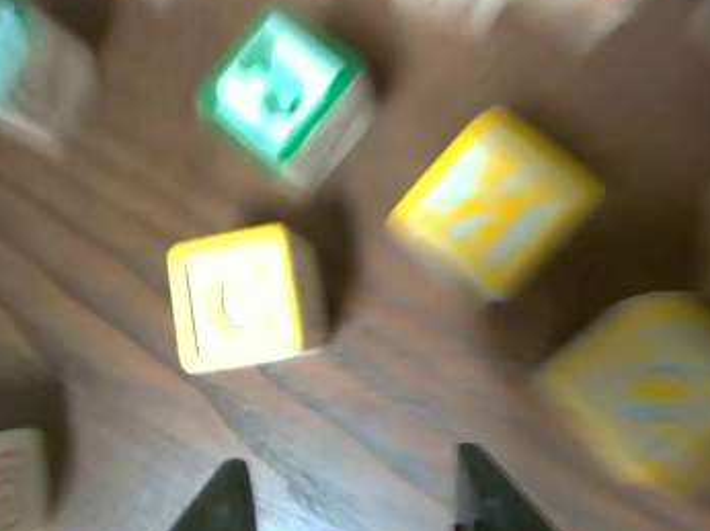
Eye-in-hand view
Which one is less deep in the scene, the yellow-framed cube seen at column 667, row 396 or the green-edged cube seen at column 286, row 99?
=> yellow-framed cube
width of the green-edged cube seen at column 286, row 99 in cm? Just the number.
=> 3.9
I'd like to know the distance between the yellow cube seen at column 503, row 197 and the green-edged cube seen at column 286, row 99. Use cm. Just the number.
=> 5.6
